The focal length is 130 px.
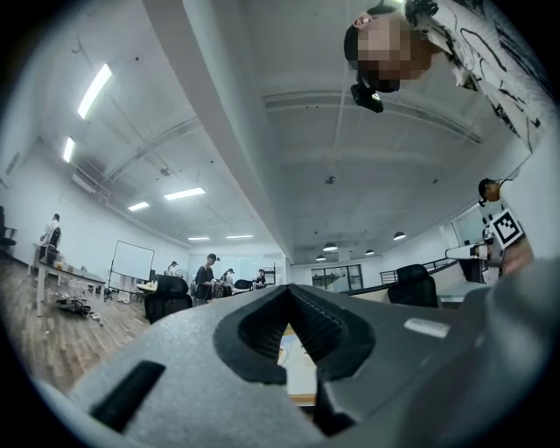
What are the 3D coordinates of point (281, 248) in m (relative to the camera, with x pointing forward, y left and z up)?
(4.185, 0.115, -0.875)

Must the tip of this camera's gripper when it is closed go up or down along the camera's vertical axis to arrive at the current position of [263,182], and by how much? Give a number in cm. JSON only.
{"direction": "up", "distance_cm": 55.8}

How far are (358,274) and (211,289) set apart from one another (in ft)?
22.95

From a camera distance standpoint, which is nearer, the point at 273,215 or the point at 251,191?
the point at 251,191

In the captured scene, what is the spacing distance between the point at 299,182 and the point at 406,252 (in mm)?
6018

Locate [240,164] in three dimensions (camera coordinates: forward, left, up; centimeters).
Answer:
(114.2, 41.8, 53.3)

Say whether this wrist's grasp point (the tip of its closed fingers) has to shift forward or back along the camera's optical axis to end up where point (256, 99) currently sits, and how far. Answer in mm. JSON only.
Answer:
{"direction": "forward", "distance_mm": 1208}

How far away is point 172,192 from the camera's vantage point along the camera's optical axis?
239.8cm

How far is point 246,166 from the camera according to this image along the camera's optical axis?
46.40 inches

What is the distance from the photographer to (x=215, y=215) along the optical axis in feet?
15.82

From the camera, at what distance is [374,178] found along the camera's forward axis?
323.6cm

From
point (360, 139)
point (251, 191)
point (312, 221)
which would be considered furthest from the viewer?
point (312, 221)

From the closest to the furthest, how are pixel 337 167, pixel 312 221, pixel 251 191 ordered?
pixel 251 191 → pixel 337 167 → pixel 312 221

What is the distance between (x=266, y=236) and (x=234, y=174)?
482.4cm

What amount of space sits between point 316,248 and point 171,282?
6.93 meters

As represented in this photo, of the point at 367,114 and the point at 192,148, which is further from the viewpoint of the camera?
the point at 192,148

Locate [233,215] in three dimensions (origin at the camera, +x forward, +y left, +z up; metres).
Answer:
(4.971, 2.028, 0.208)

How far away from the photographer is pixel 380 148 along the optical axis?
2.38 meters

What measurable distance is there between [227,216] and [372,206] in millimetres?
5589

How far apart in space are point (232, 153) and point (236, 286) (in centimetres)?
153.0

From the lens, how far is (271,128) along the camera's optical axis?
2.12 m

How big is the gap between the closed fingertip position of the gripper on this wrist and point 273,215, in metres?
2.10

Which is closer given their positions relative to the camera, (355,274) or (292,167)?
(292,167)

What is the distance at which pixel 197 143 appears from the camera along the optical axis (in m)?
2.19

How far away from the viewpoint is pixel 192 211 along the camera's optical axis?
14.502 feet

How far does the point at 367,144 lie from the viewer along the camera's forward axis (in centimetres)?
235.1

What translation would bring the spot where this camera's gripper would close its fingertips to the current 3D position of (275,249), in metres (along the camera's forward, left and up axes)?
(5.693, 0.441, -1.241)
